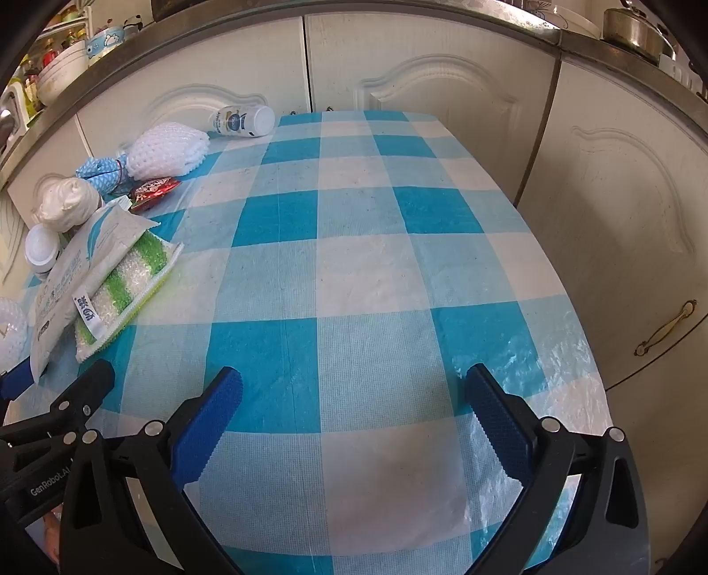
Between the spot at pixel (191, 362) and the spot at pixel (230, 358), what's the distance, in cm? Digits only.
2.3
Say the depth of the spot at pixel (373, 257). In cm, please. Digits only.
15.6
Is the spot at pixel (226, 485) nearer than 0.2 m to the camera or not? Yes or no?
Yes.
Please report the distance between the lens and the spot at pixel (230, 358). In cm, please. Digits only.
11.9
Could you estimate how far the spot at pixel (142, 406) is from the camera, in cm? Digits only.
10.0
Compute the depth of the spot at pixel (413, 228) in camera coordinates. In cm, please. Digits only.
17.1
